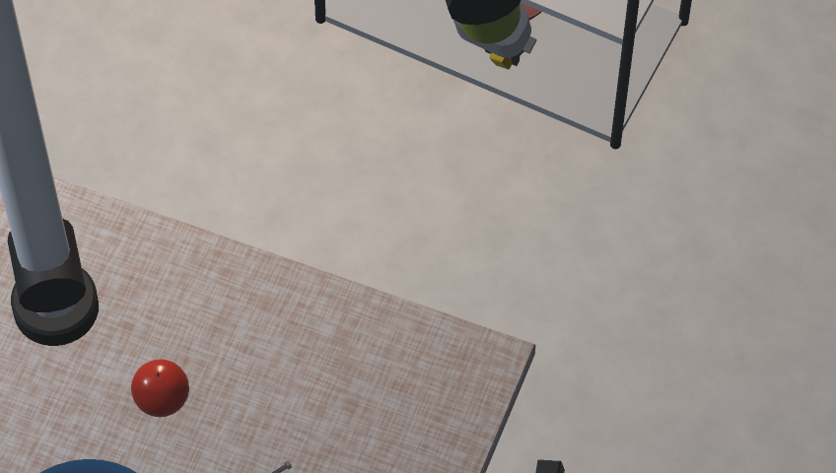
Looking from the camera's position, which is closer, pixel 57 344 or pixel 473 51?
pixel 57 344

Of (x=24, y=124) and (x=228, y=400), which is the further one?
(x=228, y=400)

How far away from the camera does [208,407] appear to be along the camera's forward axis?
3.401 meters

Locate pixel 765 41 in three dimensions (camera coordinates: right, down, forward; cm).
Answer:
(57.3, -32.1, 470.5)

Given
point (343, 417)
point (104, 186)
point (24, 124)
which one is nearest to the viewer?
point (24, 124)

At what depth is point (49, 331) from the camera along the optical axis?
3411 mm

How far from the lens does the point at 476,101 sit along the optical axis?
464.5 centimetres

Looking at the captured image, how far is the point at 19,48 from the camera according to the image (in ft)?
9.673

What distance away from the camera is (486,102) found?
464.3 centimetres

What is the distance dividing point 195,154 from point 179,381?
1.274 m

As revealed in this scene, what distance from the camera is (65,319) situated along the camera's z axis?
341.9 cm

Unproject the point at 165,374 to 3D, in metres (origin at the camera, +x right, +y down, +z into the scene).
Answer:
(-0.297, 0.163, 3.352)

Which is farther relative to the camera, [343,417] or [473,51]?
[473,51]

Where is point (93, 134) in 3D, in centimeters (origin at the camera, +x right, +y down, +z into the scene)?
(-52.5, -16.5, 461.0)

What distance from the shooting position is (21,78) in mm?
2986

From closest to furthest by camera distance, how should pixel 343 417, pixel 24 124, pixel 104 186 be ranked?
1. pixel 24 124
2. pixel 343 417
3. pixel 104 186

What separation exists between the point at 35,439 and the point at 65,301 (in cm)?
16.8

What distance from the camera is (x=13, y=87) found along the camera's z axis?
2.984m

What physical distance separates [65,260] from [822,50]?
1.771m

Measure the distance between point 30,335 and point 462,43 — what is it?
4.695ft

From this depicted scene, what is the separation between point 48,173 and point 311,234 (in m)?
1.373

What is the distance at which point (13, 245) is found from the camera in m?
3.357

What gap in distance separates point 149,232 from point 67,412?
26.2 cm
